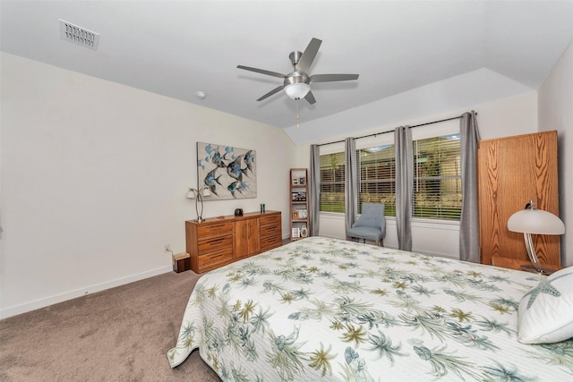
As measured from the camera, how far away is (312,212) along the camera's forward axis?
4953mm

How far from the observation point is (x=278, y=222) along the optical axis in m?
4.39

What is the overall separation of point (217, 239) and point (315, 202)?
7.96 ft

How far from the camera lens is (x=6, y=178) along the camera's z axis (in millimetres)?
2174

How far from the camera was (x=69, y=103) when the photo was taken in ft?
8.23

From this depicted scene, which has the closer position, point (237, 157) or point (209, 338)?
point (209, 338)

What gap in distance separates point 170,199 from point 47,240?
1.35m

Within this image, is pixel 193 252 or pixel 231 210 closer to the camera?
pixel 193 252

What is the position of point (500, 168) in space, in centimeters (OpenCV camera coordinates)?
(218, -23, 212)

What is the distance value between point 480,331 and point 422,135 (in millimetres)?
3418

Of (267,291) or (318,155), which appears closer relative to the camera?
(267,291)

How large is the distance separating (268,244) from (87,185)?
2.89 meters

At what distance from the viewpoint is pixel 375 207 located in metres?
3.93

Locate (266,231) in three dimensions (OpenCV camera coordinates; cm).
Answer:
(-40, 80, 416)

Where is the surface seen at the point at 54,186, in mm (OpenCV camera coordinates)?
(-2681, -52, 2410)

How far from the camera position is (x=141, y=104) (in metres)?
3.02

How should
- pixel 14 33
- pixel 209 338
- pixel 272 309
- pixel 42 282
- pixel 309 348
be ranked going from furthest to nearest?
pixel 42 282 → pixel 14 33 → pixel 209 338 → pixel 272 309 → pixel 309 348

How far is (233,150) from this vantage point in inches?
159

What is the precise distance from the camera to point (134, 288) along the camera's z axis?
2.71 meters

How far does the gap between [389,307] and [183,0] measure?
254 cm

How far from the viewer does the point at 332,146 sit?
477cm

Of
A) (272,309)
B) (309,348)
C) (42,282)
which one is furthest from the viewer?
(42,282)

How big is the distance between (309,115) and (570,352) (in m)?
4.02
